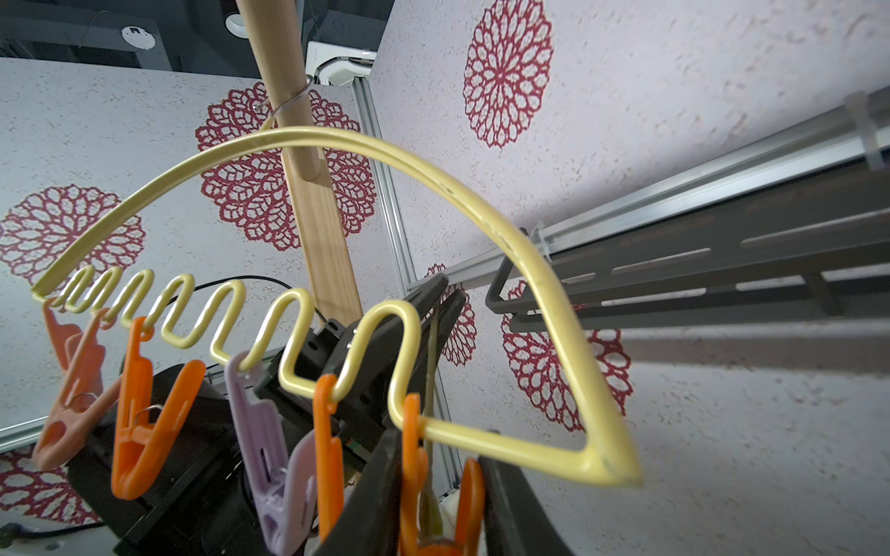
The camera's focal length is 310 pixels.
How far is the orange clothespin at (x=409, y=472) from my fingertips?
13 millimeters.
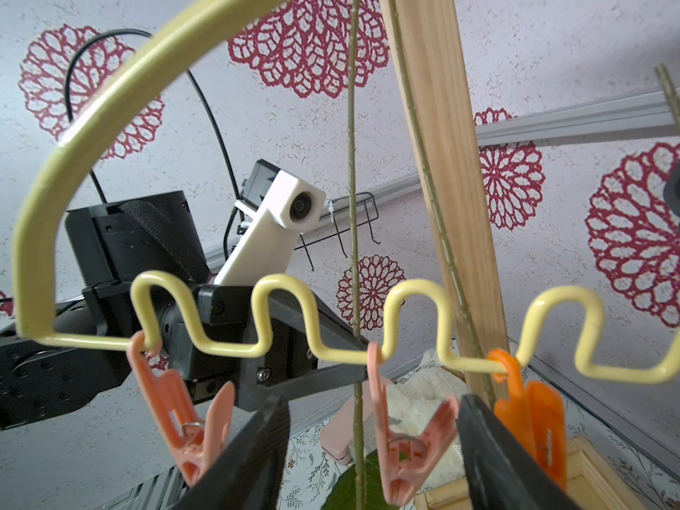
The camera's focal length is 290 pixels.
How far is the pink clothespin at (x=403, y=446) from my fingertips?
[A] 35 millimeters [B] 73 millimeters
[A]
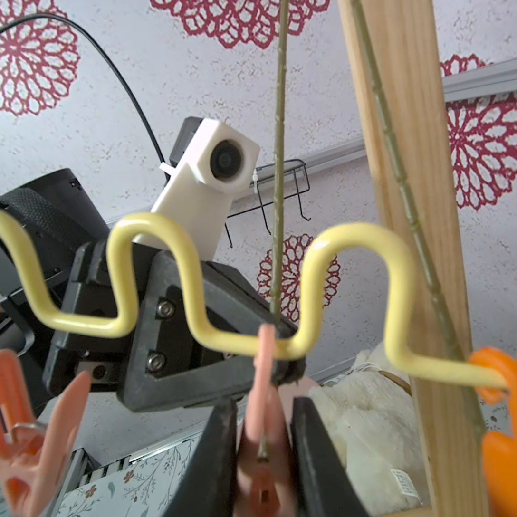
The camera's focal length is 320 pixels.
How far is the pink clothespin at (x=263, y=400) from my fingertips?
18 millimeters.
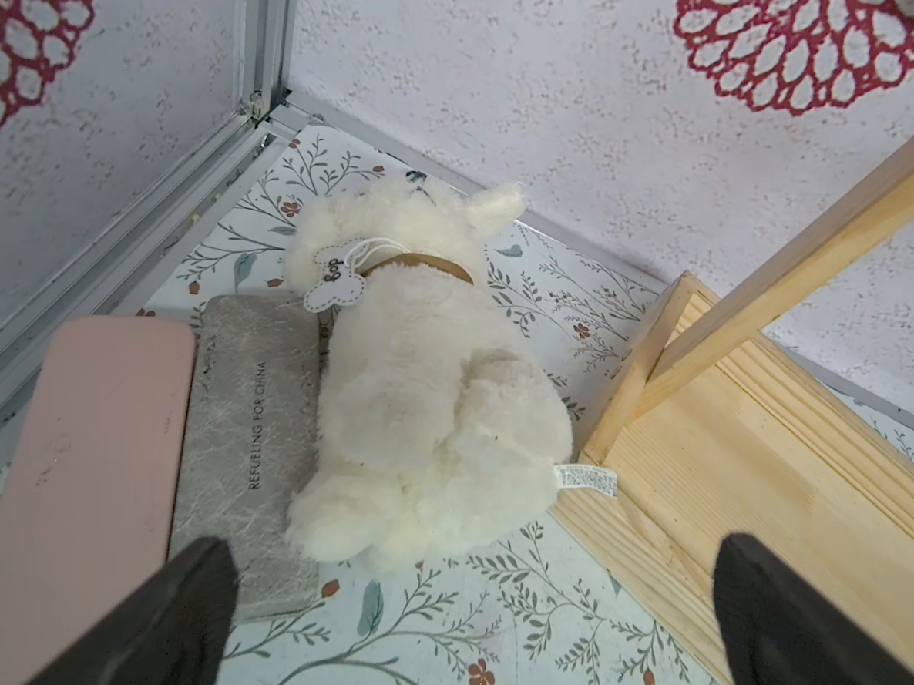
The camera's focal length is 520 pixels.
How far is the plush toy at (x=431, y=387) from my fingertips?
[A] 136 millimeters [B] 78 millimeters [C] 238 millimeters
[A]
